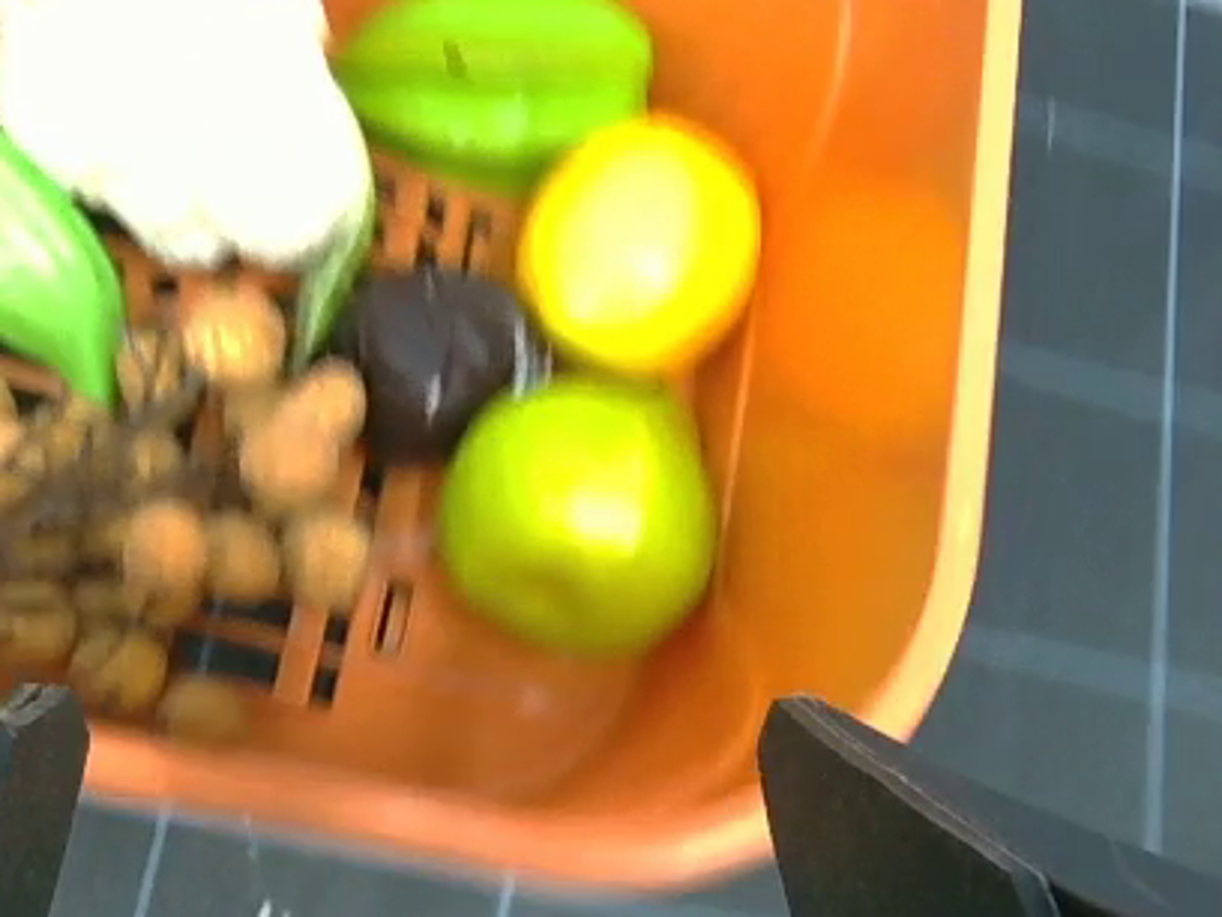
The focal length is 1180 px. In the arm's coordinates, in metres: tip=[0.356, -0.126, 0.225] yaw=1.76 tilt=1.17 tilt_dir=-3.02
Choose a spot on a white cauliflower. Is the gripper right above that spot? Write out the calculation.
White cauliflower: at (160, 73)
Going straight down, the gripper lands at: (381, 777)
Error right in the image: about -0.049 m
Error up in the image: about 0.171 m
Image right, in the arm's axes = (cos(yaw), sin(yaw)) = (cos(1.76), sin(1.76)) = (-0.188, 0.982)
Image up, in the arm's axes = (-sin(yaw), cos(yaw)) = (-0.982, -0.188)
Move = error right * image right + error up * image up = -0.049 * (-0.188, 0.982) + 0.171 * (-0.982, -0.188) = (-0.159, -0.080) m
Target = tip + move = (0.356, -0.126) + (-0.159, -0.080) = (0.197, -0.206) m
Length of the move = sqrt((-0.159)^2 + (-0.080)^2) = 0.178 m
Lined up (within 0.02 m)? 0.178 >= 0.02, so no
